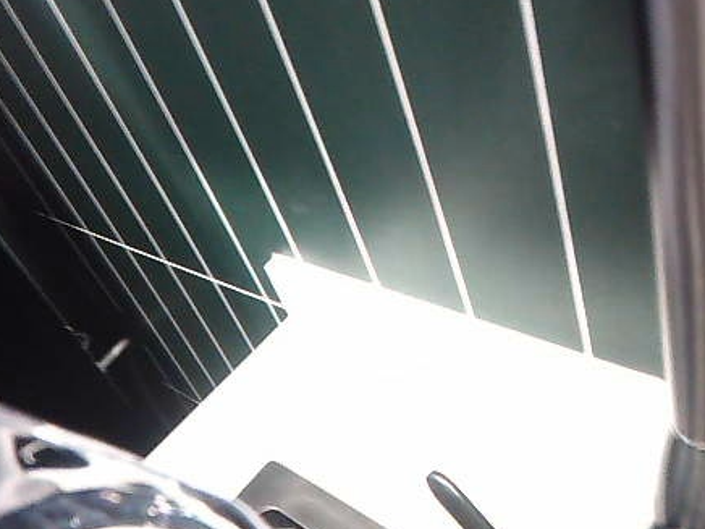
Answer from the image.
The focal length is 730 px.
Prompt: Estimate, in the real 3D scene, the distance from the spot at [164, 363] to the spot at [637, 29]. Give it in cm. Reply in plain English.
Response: Roughly 89.2 cm in a straight line.

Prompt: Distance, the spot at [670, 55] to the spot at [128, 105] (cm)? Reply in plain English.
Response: Straight line: 47.2 cm.

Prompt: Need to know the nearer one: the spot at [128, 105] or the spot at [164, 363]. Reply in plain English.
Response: That would be the spot at [128, 105].

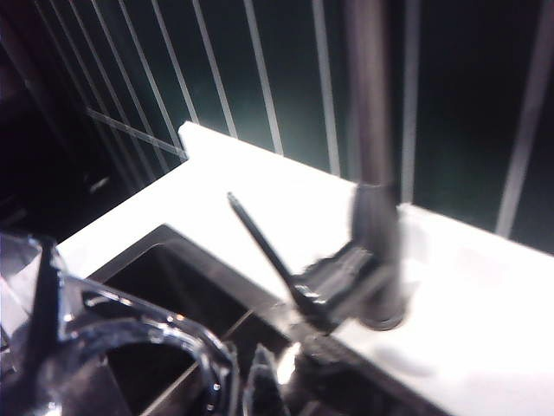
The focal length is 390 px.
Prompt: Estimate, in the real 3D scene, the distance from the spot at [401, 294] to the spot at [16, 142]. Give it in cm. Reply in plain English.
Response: Roughly 87.0 cm in a straight line.

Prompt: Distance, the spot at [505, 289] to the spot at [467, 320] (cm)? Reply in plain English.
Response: Straight line: 3.8 cm.

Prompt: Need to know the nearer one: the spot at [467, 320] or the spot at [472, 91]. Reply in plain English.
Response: That would be the spot at [472, 91].

